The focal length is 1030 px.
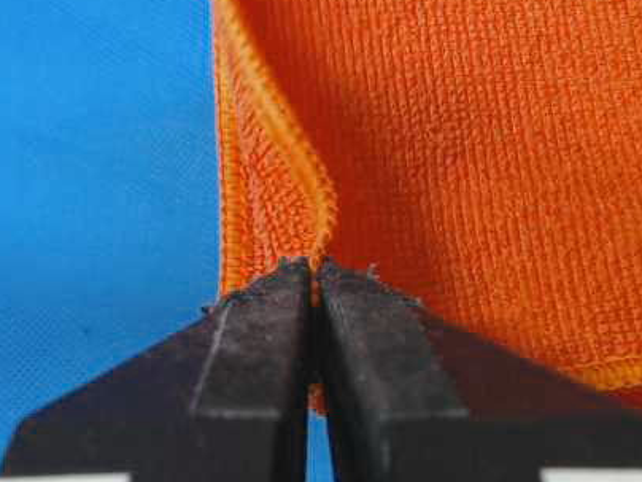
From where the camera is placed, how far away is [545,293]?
0.559ft

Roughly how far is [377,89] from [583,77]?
3.7cm

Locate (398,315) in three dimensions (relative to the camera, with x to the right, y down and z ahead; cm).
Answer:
(0.9, 0.9, 12.1)

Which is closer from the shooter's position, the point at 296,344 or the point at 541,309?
the point at 296,344

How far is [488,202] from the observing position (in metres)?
0.178

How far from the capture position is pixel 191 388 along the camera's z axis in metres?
0.095

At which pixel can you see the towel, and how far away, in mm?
(528, 72), 187 mm

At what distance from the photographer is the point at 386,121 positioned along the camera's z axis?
0.606 feet

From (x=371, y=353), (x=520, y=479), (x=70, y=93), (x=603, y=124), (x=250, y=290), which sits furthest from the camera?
(x=70, y=93)

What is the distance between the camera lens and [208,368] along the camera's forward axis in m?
0.101

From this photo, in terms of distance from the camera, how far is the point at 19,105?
0.242m

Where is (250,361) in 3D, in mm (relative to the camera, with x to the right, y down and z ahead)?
(-7, 12, 104)

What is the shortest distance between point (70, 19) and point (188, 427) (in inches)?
7.01

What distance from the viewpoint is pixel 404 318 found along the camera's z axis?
0.392 feet

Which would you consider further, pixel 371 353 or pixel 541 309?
pixel 541 309

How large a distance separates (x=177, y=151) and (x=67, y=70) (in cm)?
3.6

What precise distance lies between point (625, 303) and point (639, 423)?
8.6 centimetres

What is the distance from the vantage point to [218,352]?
10.7 centimetres
